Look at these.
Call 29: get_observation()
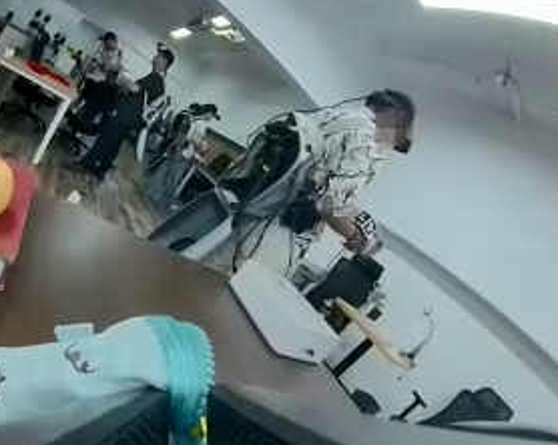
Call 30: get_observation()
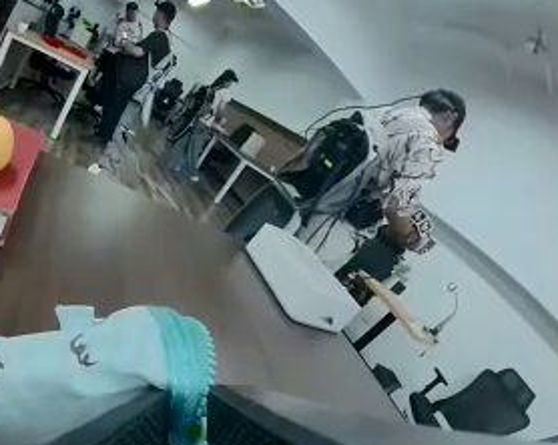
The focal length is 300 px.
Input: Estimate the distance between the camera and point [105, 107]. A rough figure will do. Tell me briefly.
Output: The distance between the lens and point [105, 107] is 2.8 m.
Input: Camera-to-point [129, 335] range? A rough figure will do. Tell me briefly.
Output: Point [129, 335] has a depth from the camera of 0.1 m.
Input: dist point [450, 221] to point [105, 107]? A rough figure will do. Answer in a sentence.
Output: The direct distance between point [450, 221] and point [105, 107] works out to 3.6 m.
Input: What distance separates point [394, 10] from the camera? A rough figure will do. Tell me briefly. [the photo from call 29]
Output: By my estimate, point [394, 10] is 2.8 m from the camera.
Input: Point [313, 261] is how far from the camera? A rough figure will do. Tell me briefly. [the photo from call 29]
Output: In camera coordinates, point [313, 261] has a depth of 3.5 m.
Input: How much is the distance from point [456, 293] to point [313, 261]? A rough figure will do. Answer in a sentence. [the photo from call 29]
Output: The real-world distance between point [456, 293] and point [313, 261] is approximately 1.5 m.
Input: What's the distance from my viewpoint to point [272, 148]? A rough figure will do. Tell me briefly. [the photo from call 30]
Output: Point [272, 148] is at a depth of 4.2 m.
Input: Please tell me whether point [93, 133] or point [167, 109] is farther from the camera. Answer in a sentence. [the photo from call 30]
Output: Of point [93, 133] and point [167, 109], the one sitting further away is point [167, 109].
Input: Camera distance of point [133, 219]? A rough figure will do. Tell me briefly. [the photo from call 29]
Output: The photo places point [133, 219] at a depth of 2.8 m.
